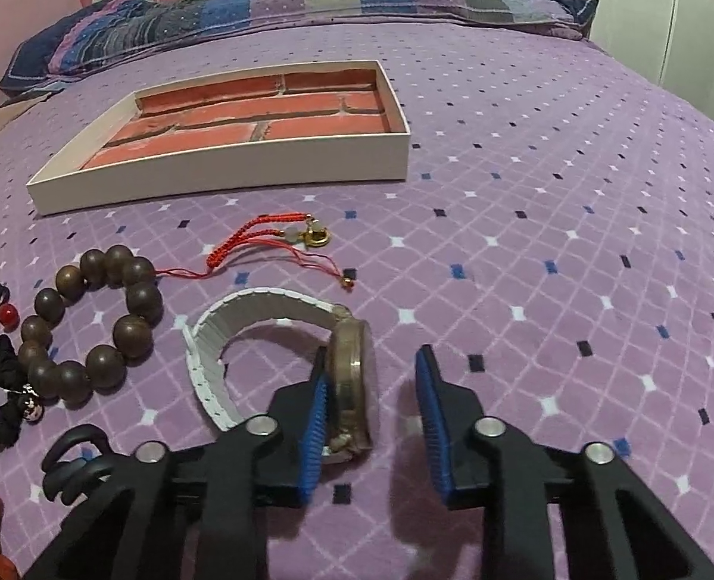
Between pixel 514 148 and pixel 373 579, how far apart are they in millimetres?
305

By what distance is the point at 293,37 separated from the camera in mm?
687

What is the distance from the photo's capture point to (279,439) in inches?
3.02

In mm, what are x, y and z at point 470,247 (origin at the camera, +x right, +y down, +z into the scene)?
(60, -22, 188)

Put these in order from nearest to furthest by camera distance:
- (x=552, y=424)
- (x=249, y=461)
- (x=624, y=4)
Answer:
(x=249, y=461) < (x=552, y=424) < (x=624, y=4)

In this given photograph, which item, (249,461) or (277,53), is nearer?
(249,461)

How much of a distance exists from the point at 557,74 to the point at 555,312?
0.545 m

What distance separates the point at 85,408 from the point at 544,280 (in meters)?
0.226

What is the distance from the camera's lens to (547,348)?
0.141 metres

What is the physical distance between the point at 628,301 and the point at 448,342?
4.08 inches

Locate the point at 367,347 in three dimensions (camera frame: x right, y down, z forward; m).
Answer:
(0.003, 0.017, 0.111)

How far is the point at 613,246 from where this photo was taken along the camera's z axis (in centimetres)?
18.2

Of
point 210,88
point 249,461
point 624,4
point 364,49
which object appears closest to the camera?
point 249,461

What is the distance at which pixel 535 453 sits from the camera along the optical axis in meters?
0.066

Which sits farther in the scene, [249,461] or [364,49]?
[364,49]

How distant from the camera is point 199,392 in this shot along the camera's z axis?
11.5cm

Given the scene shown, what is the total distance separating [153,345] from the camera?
14.9 cm

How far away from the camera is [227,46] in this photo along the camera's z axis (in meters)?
0.700

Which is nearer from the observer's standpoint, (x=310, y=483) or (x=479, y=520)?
(x=310, y=483)

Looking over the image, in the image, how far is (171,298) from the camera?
0.169 metres

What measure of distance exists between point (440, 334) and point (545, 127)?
28.4cm

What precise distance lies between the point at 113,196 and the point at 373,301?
0.719 feet

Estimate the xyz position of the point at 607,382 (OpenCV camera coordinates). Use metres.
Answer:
(0.104, 0.041, 0.125)
